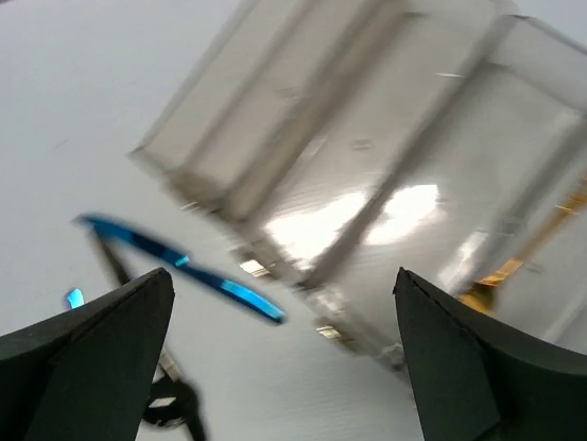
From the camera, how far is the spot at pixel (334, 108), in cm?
34.1
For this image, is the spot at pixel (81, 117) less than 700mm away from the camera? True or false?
true
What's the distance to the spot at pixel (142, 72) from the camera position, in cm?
38.9
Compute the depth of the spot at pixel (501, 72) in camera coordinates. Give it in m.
0.313
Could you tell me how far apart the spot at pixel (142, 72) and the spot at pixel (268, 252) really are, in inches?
8.1
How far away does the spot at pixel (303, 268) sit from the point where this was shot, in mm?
332
